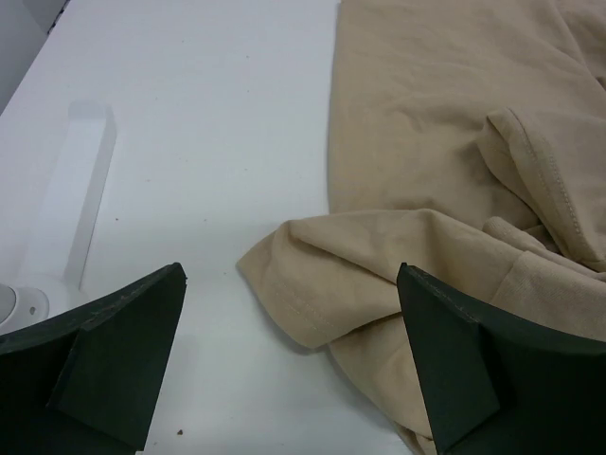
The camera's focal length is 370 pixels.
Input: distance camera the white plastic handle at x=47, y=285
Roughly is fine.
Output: 8 inches.
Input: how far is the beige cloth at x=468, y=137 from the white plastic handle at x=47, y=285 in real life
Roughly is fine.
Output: 12 inches.
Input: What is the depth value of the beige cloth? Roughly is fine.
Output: 11 inches.
